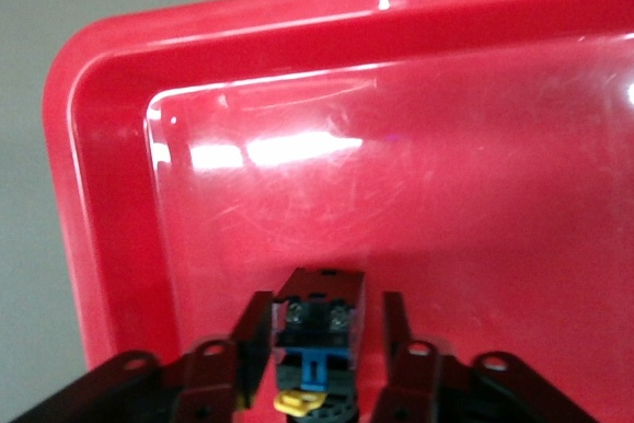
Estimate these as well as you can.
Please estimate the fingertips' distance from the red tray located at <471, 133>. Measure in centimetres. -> 9.6
